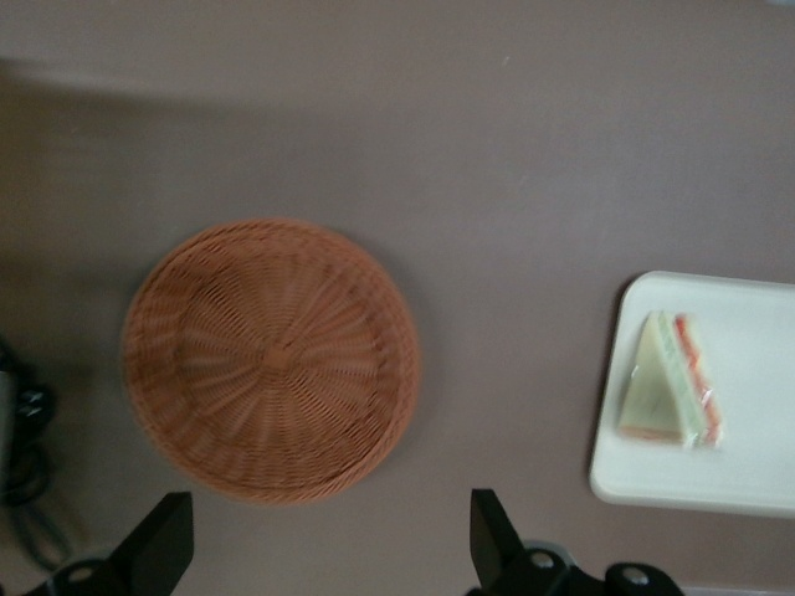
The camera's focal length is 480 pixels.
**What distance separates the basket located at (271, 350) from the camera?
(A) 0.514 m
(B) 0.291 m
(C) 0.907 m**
(A)

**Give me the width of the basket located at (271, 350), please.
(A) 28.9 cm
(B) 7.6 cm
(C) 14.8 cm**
(A)

